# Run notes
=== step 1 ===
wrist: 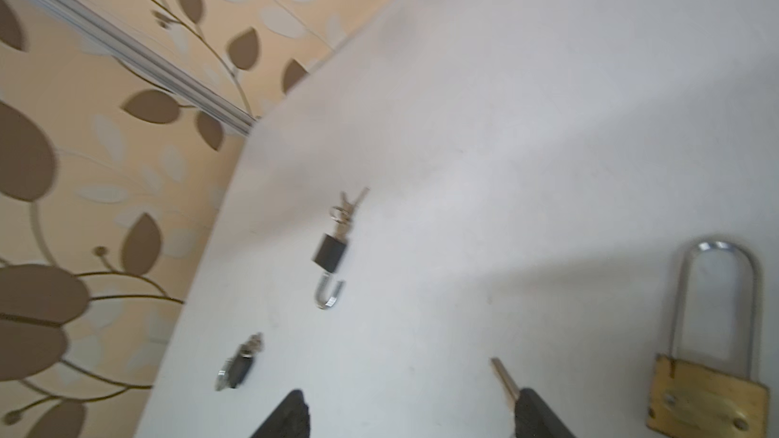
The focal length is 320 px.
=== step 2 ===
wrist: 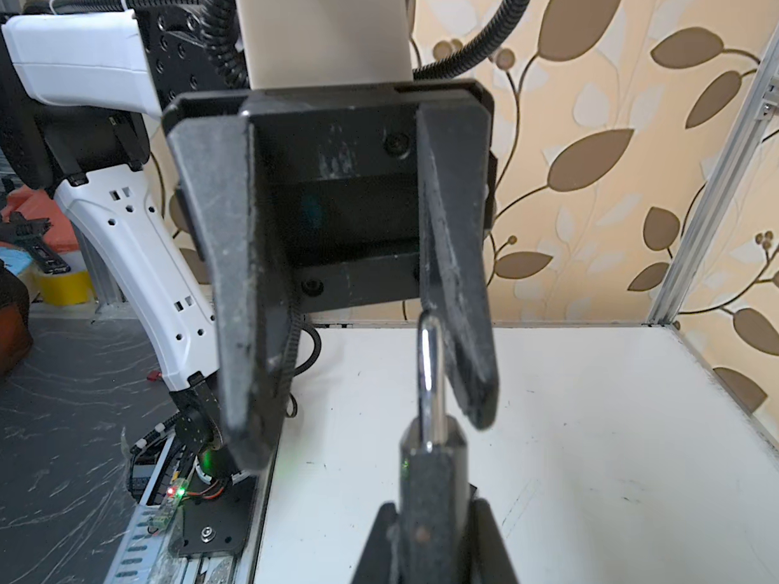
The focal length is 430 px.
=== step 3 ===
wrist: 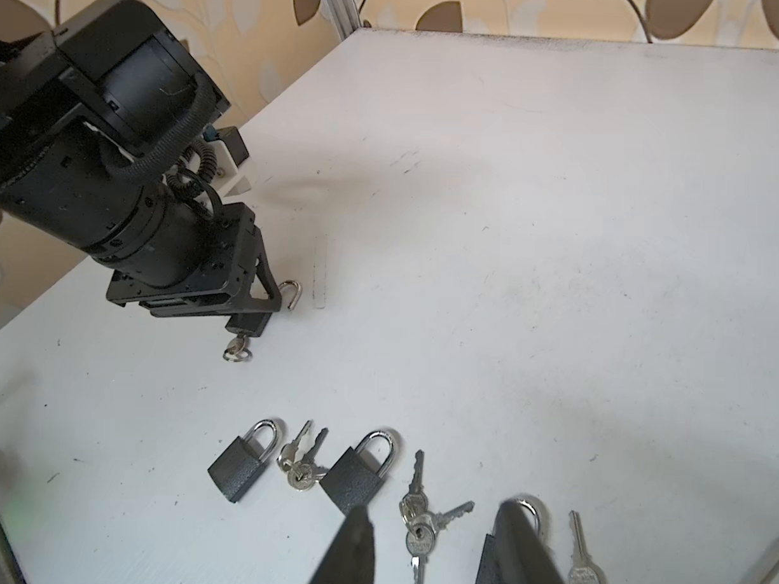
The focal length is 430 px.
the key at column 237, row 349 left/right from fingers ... Left: 16.5cm
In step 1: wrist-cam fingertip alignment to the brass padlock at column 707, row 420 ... Right: 10.0cm, then down: 1.7cm
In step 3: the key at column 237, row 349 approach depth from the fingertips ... 24.1cm
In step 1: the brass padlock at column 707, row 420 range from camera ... 10.8cm
